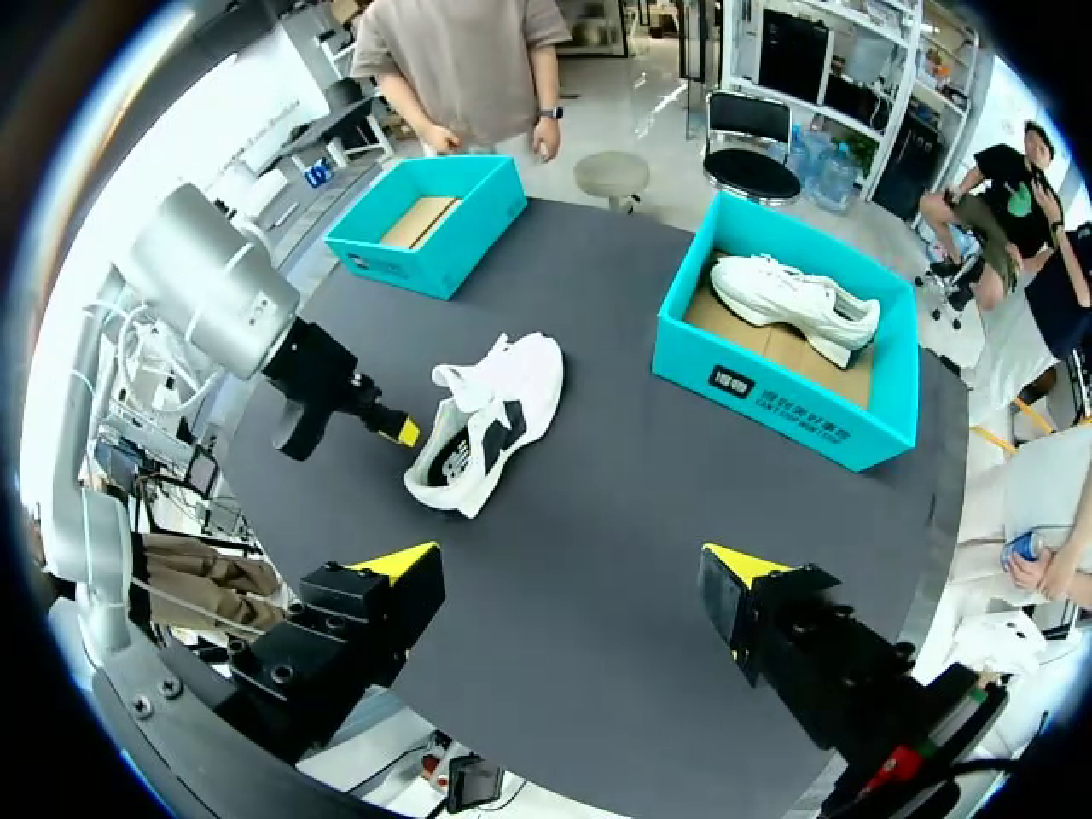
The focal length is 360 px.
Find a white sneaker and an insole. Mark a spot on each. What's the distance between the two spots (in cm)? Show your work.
White sneaker: at (499, 410), depth ≈ 44.8 cm
Insole: at (449, 464), depth ≈ 47.2 cm
Offset across the image ≈ 10.7 cm
Depth offset = 47.2 - 44.8 = 2.4 cm
Straight-line distance = sqrt(offset across the image^2 + depth offset^2) = sqrt(10.7^2 + 2.4^2) = 11.0 cm
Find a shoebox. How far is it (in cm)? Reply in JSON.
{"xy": [855, 413], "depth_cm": 32.1}
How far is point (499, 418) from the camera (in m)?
0.449
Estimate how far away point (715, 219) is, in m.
0.490
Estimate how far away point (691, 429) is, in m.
0.484
